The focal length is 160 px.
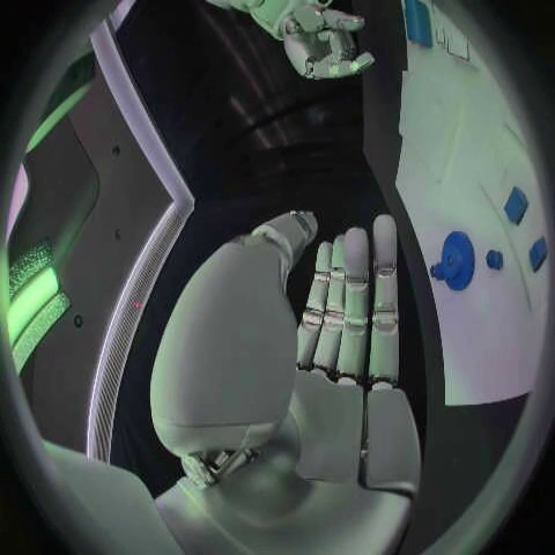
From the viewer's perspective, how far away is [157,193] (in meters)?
1.20

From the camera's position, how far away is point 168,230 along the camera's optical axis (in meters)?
1.32

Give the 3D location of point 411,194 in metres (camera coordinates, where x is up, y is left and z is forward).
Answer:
(0.140, -0.280, 0.242)

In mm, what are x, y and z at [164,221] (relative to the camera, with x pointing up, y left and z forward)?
(448, 1151, 1278)

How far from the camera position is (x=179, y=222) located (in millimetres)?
1415

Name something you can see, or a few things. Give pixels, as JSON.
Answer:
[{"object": "disc", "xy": [457, 258]}]

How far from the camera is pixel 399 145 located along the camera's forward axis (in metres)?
0.24

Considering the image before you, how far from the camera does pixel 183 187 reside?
4.642ft

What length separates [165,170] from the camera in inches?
48.23

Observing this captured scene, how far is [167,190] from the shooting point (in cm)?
127.6

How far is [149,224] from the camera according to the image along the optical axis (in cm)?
117.3
